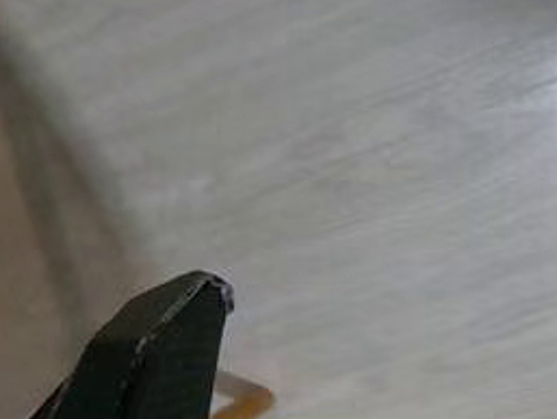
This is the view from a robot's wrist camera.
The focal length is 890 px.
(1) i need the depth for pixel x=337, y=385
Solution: Pixel x=337, y=385 sits about 0.702 metres away.
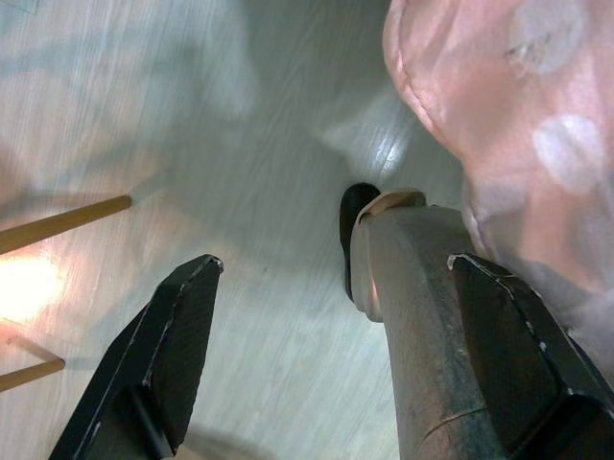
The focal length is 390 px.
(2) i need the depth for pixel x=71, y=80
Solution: Pixel x=71, y=80 sits about 0.555 metres away.
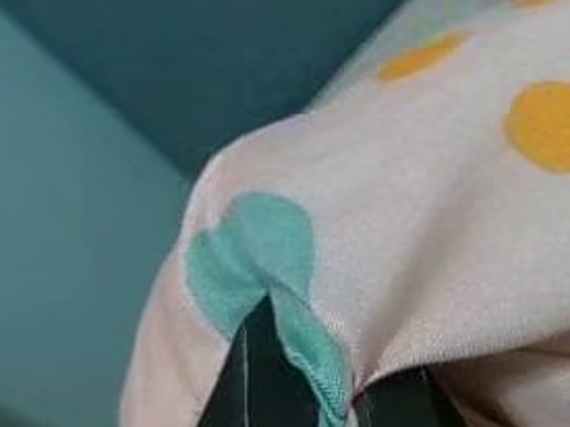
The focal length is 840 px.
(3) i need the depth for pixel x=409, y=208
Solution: Pixel x=409, y=208 sits about 0.091 metres away.
